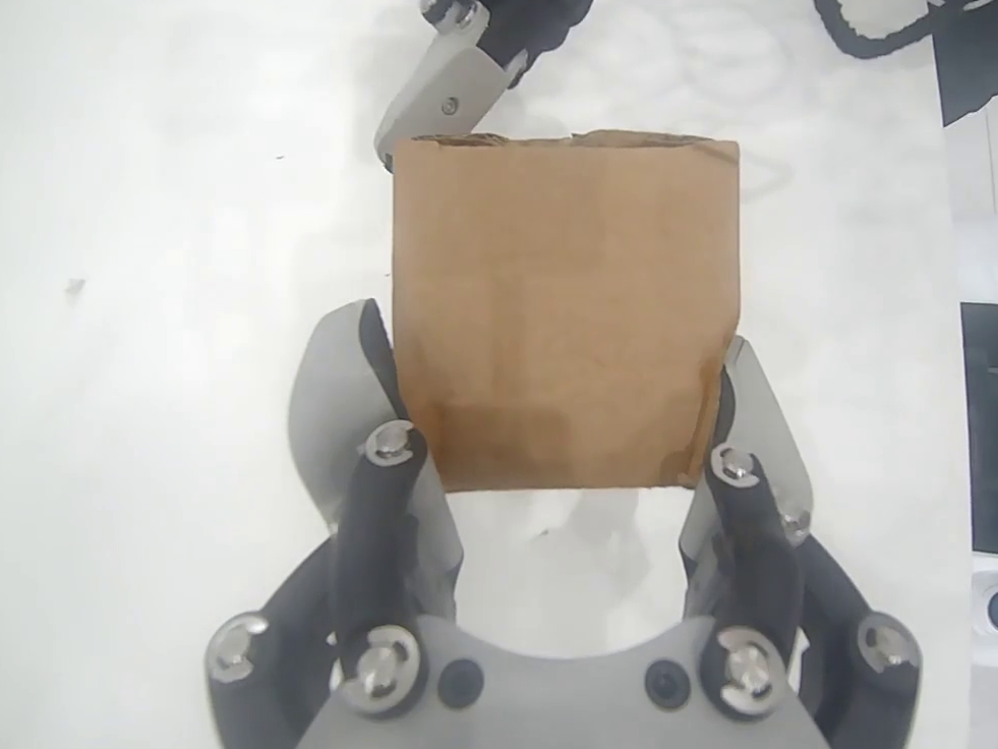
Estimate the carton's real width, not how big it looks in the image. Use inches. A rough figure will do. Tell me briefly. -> Probably around 3 in.
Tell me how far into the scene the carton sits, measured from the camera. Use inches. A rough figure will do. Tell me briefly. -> Close to 5 in.
